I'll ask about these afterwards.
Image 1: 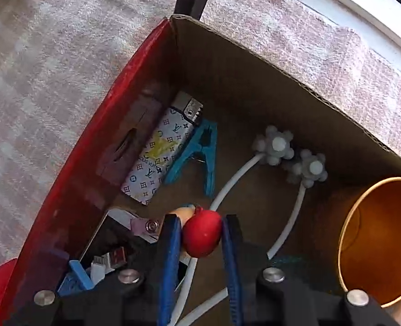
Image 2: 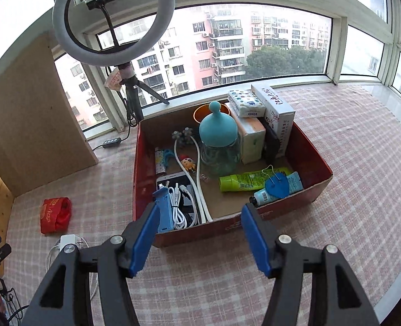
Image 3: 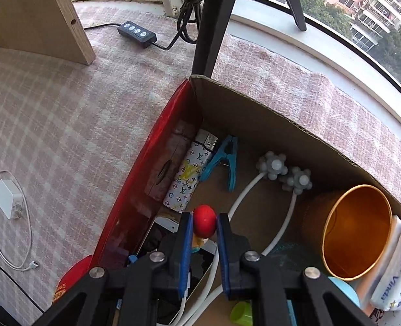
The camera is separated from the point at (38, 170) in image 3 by 0.203 meters.
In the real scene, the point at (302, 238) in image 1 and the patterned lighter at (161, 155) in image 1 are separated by 0.114 meters, point to point.
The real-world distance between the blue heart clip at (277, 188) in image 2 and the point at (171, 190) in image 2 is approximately 0.178 meters.
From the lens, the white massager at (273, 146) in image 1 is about 0.151 meters away.
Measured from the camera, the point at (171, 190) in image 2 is 0.289 meters away.
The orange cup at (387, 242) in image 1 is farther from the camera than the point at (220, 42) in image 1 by 0.035 meters.
